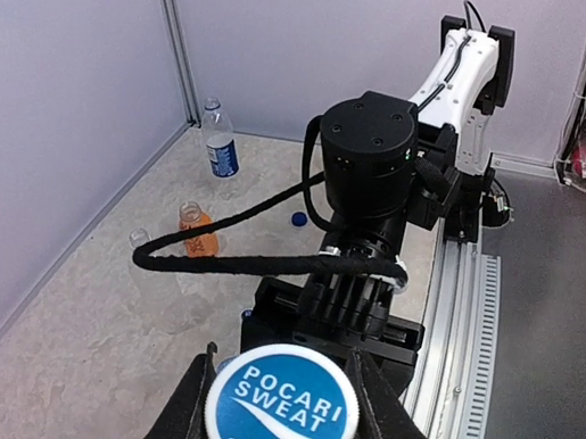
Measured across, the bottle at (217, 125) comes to 2.2 in.
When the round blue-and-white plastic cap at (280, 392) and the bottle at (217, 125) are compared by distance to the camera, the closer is the round blue-and-white plastic cap.
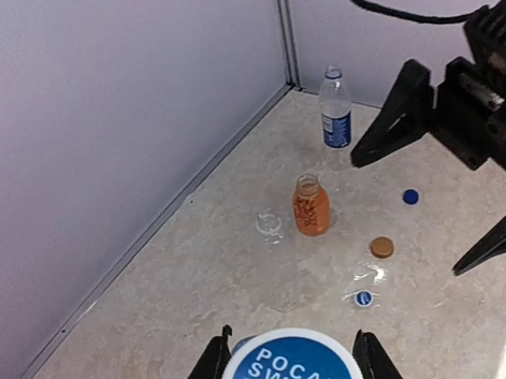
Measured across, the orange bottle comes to 2.5 in.
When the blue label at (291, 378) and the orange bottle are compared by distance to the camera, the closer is the blue label.
